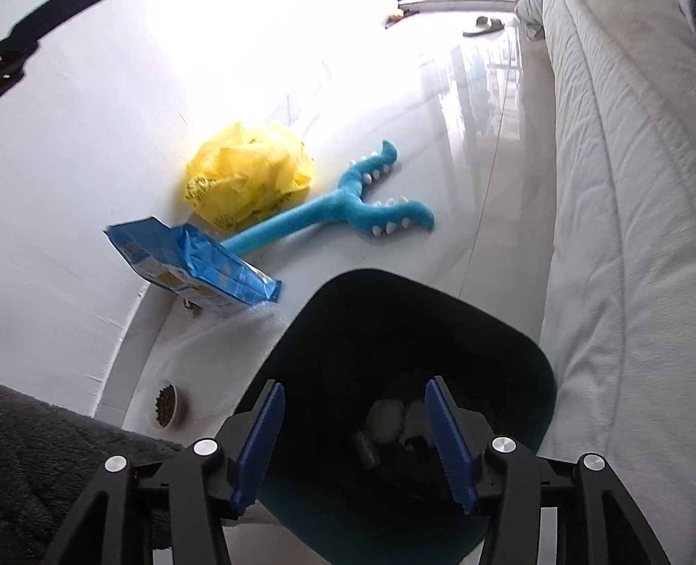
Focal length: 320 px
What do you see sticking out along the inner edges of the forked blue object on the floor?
Small white bumps
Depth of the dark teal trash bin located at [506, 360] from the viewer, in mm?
204
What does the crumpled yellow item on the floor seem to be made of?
Thin plastic
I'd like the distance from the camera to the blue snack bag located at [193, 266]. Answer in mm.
464
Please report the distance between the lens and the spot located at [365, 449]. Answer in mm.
426
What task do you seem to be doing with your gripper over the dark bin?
Putting trash in the bin
